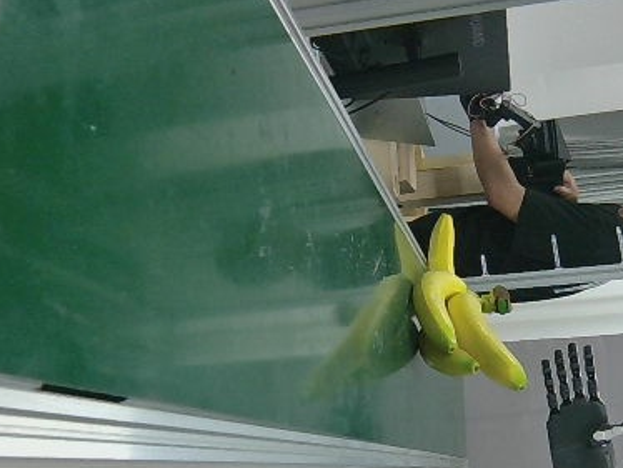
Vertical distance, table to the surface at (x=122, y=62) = 0.000 m.
